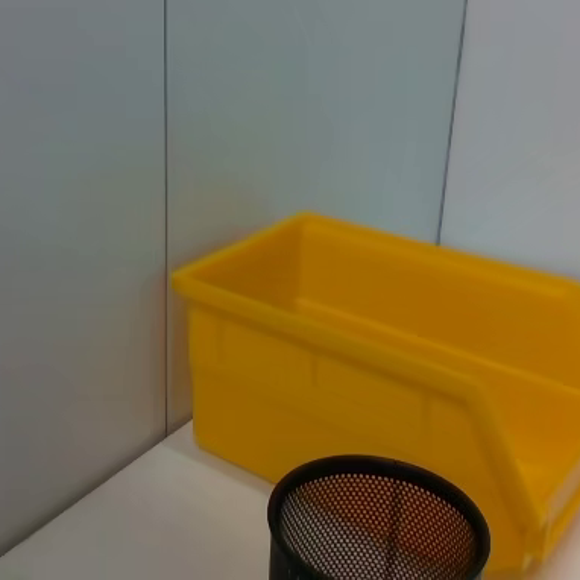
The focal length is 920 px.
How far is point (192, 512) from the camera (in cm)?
52.1
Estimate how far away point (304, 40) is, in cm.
61.6
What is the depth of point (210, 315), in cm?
52.0
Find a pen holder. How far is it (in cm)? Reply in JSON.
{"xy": [380, 520], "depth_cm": 39.8}
